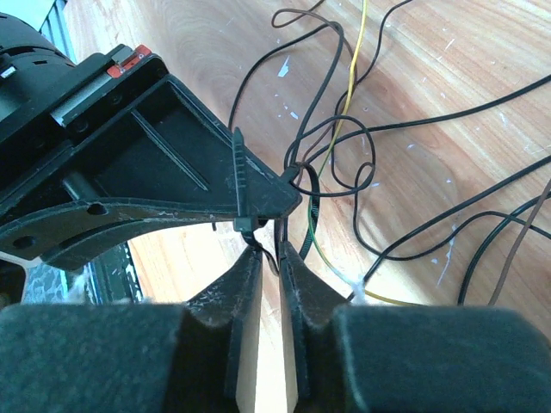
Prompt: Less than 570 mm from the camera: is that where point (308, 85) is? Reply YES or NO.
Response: YES

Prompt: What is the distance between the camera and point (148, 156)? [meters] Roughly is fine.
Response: 0.15 m

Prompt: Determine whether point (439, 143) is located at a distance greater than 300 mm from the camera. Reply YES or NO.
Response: NO

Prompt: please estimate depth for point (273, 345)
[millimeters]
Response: 223 mm

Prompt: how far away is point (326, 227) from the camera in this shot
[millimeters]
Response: 216 mm

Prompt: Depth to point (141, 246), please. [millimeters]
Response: 324 mm

